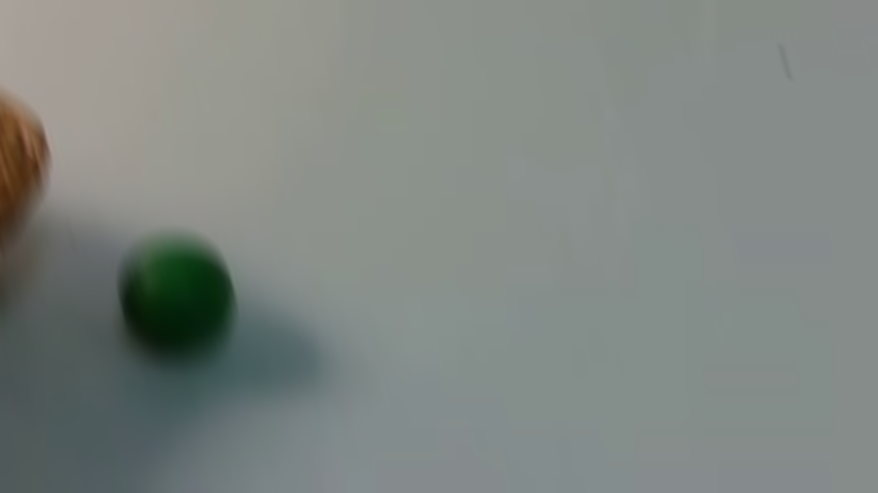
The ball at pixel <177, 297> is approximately four centimetres in width.
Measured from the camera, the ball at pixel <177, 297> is forty-eight centimetres away.
